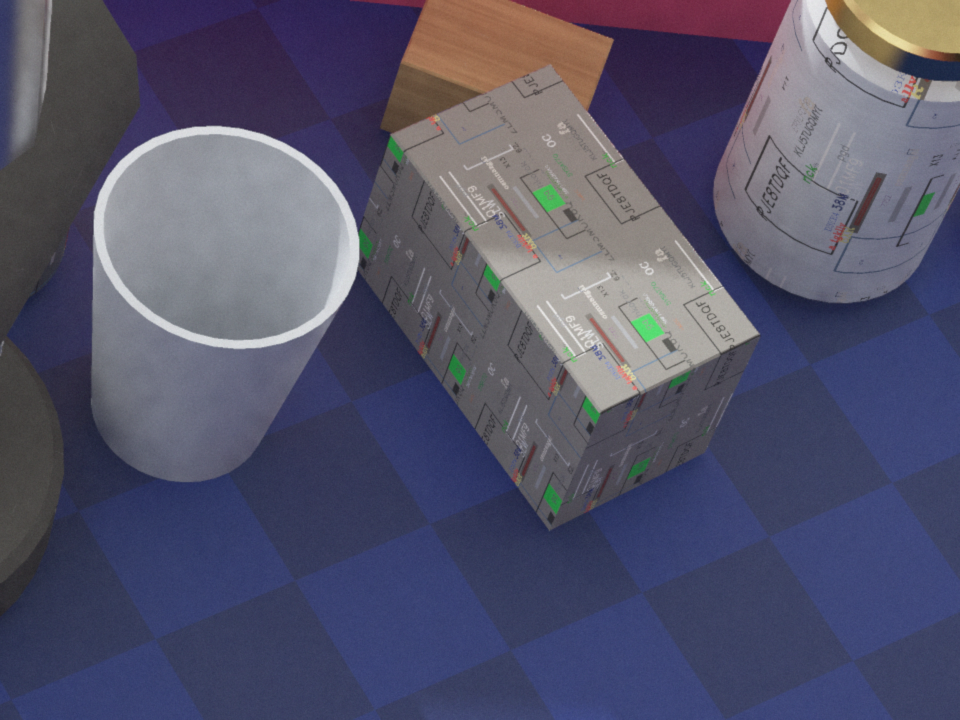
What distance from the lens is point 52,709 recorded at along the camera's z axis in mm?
1357

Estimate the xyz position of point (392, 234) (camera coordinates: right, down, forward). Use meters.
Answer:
(-0.030, -0.043, 1.442)

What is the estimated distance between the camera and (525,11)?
150.1 centimetres

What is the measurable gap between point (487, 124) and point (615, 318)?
0.084 metres

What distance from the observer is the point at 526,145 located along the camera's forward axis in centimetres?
142.4

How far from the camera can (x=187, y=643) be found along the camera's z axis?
54.34 inches

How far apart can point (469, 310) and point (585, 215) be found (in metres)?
0.050

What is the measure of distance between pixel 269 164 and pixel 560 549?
16.9 centimetres

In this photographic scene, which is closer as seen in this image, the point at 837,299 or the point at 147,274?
the point at 147,274

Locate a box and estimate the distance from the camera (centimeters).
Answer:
(551,295), 139.2 centimeters

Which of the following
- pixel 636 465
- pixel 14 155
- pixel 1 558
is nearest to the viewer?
pixel 14 155

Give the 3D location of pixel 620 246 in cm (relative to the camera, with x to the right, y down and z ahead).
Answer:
(4.7, -3.8, 140.9)

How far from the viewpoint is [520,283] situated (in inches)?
54.81

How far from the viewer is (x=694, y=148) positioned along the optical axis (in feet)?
5.038

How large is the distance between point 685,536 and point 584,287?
0.336ft

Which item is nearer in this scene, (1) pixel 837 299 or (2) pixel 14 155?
(2) pixel 14 155

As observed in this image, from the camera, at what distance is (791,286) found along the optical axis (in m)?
1.499

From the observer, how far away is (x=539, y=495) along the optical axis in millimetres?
1428
